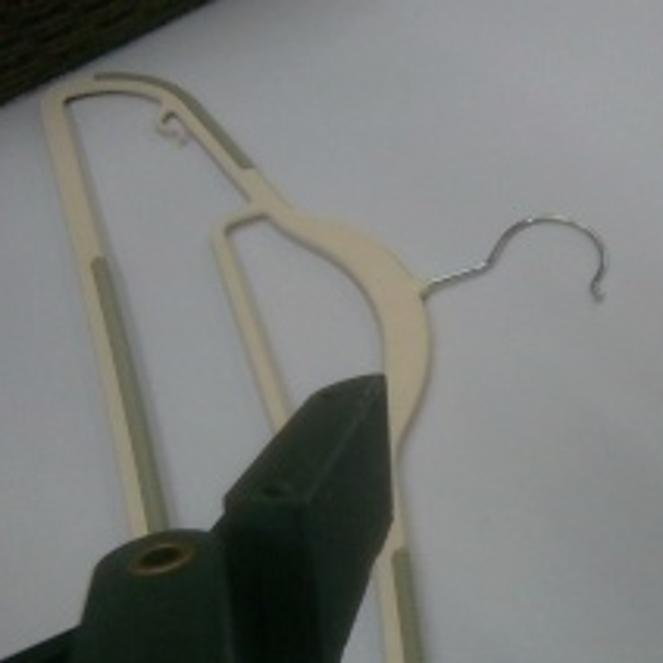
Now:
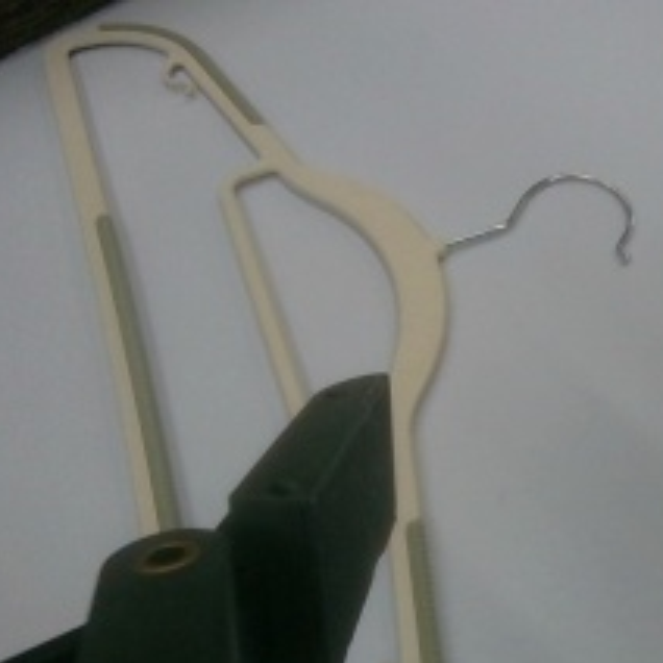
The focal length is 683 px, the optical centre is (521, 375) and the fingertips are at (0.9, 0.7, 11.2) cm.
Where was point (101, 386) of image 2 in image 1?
[95, 420]
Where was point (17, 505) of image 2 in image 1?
[11, 535]
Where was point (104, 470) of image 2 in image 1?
[98, 500]
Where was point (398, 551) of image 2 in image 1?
[385, 578]
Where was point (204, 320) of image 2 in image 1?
[196, 356]
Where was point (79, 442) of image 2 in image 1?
[73, 474]
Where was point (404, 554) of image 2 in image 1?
[390, 581]
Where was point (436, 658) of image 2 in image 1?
out of view
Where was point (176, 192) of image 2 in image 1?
[169, 235]
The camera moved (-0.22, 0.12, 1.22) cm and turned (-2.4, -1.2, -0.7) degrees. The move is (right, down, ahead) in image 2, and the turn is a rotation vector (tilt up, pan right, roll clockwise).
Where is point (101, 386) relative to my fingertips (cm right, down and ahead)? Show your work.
Same point in image 1: (95, 420)
Lens distortion: small
Without the rotation = (95, 420) rotated by (2.4, 1.2, 0.7) degrees = (115, 386)
Disparity in x = 115 - 101 = 14 px
Pixels from centre = 115 - 521 = -406 px
Depth = (focal length * move right - pixels from centre * move ahead) / disparity = (683 * (-0.22) - (-406) * 1.22) / 14 = (-150.26 - (-495.32)) / 14 = 345.06 / 14 = 24.6 cm
Right of the camera: about -15.3 cm
Down from the camera: about 0.4 cm
Offset = (right, down, depth) - fingertips = (-15.3, 0.4, 24.6) - (0.9, 0.7, 11.2) = (-16.2, -0.3, 13.4) cm
Between the fingers? no
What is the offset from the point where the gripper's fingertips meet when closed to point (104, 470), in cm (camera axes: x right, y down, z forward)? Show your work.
Same point in image 1: (98, 500)
Lens distortion: small
Without the rotation = (98, 500) rotated by (2.4, 1.2, 0.7) degrees = (119, 464)
Disparity in x = 119 - 104 = 15 px
Pixels from centre = 119 - 521 = -402 px
Depth = (focal length * move right - pixels from centre * move ahead) / disparity = (683 * (-0.22) - (-402) * 1.22) / 15 = (-150.26 - (-490.44)) / 15 = 340.18 / 15 = 22.7 cm
Right of the camera = (x - centre x) * depth / focal length = (104 - 521) * 22.7 / 683 = -13.9 cm
Down from the camera = (y - centre y) * depth / focal length = (470 - 375) * 22.7 / 683 = 3.2 cm
Offset = (right, down, depth) - fingertips = (-13.9, 3.2, 22.7) - (0.9, 0.7, 11.2) = (-14.8, 2.5, 11.5) cm
Between the fingers? no
